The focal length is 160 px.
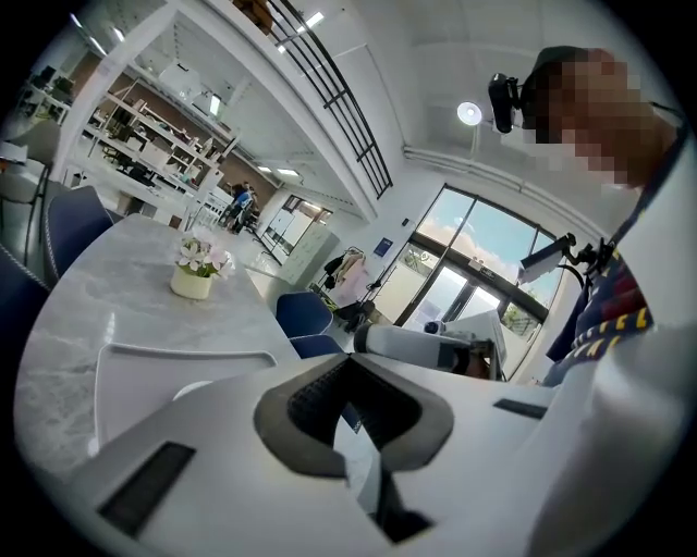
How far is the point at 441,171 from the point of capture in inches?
147.98

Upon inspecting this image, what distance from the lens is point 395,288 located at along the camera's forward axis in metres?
3.740

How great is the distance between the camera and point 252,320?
1.745 ft

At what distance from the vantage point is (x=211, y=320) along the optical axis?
391mm

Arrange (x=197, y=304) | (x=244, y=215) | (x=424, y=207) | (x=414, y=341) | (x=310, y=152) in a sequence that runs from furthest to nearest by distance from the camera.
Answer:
(x=244, y=215), (x=424, y=207), (x=310, y=152), (x=197, y=304), (x=414, y=341)

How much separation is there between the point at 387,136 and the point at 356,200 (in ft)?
6.165

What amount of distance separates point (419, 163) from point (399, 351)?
5695 millimetres

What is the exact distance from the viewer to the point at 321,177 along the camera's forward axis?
3.970m

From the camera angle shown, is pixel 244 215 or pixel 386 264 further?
pixel 244 215

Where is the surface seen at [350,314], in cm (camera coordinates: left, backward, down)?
(-6.7, -334.9, 81.7)

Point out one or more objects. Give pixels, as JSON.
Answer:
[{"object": "tray", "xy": [131, 369]}]

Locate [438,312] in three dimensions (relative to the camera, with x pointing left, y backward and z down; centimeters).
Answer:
(-197.4, -325.4, 80.7)

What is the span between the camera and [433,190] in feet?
12.467

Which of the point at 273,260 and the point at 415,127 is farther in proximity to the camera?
the point at 273,260

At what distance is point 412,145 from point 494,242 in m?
3.421

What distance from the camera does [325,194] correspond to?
5112 mm

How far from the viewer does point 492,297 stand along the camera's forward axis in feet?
9.201

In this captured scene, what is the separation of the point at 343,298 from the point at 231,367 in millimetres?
3390
